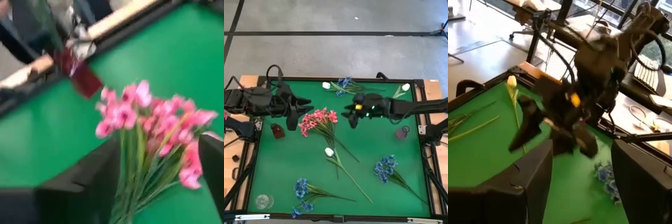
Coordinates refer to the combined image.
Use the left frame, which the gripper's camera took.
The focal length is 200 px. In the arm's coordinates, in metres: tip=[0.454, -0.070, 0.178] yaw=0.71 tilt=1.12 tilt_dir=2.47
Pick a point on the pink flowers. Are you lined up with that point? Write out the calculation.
Pink flowers: at (154, 130)
Spot straight below the gripper: (201, 221)
Error right in the image ≈ -0.038 m
Error up in the image ≈ 0.111 m
Image right, in the arm's axes = (cos(yaw), sin(yaw)) = (cos(0.71), sin(0.71)) = (0.758, 0.652)
Image up, in the arm's axes = (-sin(yaw), cos(yaw)) = (-0.652, 0.758)
Move = error right × image right + error up × image up = -0.038 × (0.758, 0.652) + 0.111 × (-0.652, 0.758) = (-0.101, 0.059) m
New position = tip + move = (0.454, -0.070) + (-0.101, 0.059) = (0.353, -0.011) m
Length of the move = √((-0.101)² + 0.059²) = 0.117 m
Lined up (within 0.02 m)? 0.117 ≥ 0.02, so no
